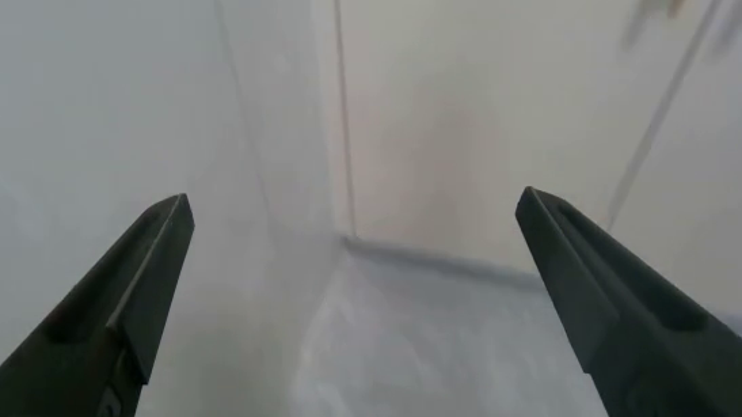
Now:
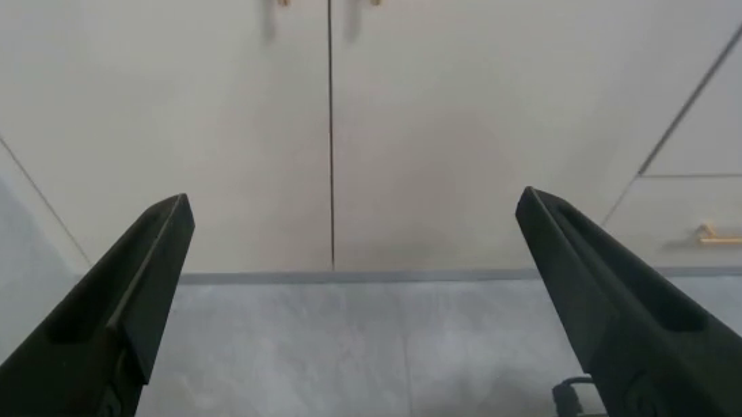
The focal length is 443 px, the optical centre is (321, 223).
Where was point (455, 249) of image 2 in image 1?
[717, 293]
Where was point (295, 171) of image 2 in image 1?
[584, 180]
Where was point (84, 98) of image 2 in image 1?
[433, 87]
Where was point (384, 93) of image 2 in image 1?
[715, 120]
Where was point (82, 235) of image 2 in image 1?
[362, 202]
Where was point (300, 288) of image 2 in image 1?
[520, 298]
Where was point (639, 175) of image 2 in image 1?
out of view
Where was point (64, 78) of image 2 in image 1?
[426, 69]
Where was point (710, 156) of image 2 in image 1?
out of view
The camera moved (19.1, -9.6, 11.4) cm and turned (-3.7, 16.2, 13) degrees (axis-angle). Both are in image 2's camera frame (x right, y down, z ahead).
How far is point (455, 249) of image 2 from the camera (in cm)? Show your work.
Same point in image 1: (717, 293)
Lens distortion: too large to triangulate
Estimated depth ≈ 68.7 cm
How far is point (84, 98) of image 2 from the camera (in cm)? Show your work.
Same point in image 1: (433, 87)
Lens distortion: small
With the camera's turn undone = (433, 87) rotated by (3.7, -16.2, -13) degrees = (271, 51)
Shift in x = 271 - 84 = 187 px
Pixels from centre = 271 - 321 = -50 px
Depth = (focal length · move right - pixels from centre · move ahead) / shift = (443 · 19.1 - (-50) · 11.4) / 187 = (8461.3 - (-570)) / 187 = 9031.3 / 187 = 48.3 cm
